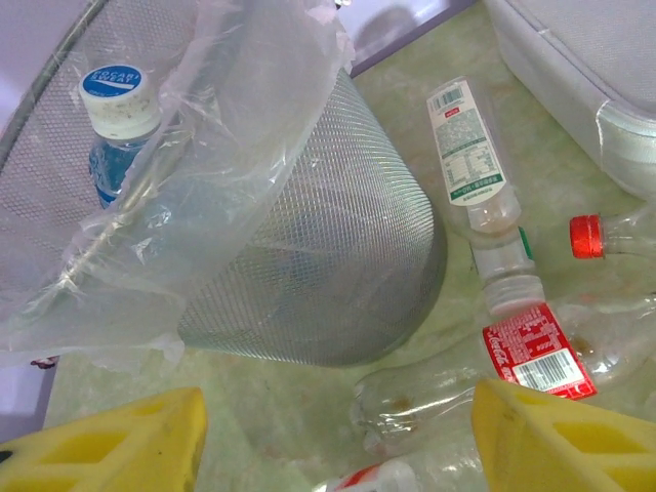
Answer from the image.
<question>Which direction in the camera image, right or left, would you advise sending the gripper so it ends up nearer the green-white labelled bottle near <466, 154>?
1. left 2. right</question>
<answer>2</answer>
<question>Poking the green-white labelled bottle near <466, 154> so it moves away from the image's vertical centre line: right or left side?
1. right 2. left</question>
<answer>2</answer>
